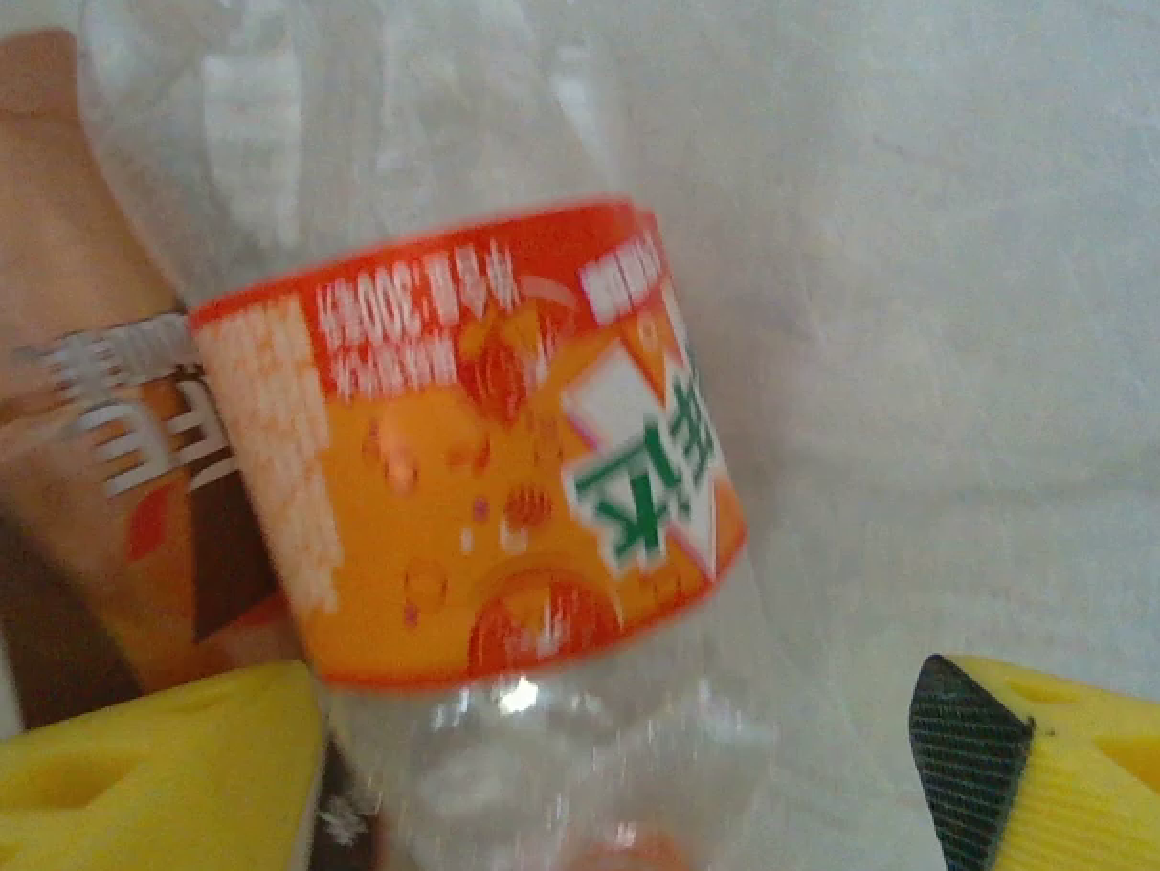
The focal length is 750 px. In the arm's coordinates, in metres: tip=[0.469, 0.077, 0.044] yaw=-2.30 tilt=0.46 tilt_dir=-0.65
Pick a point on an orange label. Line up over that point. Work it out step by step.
Orange label: pixel (479, 510)
Spot straight below the gripper: (622, 632)
Gap right in the image ~ -0.011 m
Gap up in the image ~ 0.027 m
Image right, in the arm's axes = (cos(yaw), sin(yaw)) = (cos(-2.30), sin(-2.30)) = (-0.666, -0.746)
Image up, in the arm's axes = (-sin(yaw), cos(yaw)) = (0.746, -0.666)
Move = gap right * image right + gap up * image up = -0.011 * (-0.666, -0.746) + 0.027 * (0.746, -0.666) = (0.027, -0.010) m
Goal = tip + move = (0.469, 0.077) + (0.027, -0.010) = (0.496, 0.067) m
Length of the move = sqrt(0.027**2 + (-0.010)**2) = 0.029 m
Already lined up (within 0.02 m)? 0.029 >= 0.02, so no
